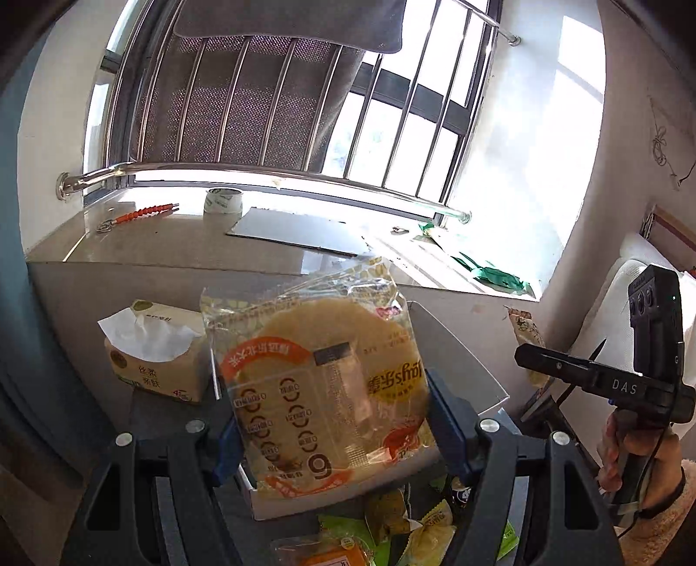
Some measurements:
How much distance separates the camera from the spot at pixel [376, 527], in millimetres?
186 millimetres
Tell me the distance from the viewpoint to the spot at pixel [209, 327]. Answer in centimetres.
8.5 centimetres
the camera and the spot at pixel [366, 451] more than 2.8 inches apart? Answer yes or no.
Yes
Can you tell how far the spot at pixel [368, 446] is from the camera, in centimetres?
9.0 centimetres
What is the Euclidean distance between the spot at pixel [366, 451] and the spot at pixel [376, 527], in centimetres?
18.9 centimetres
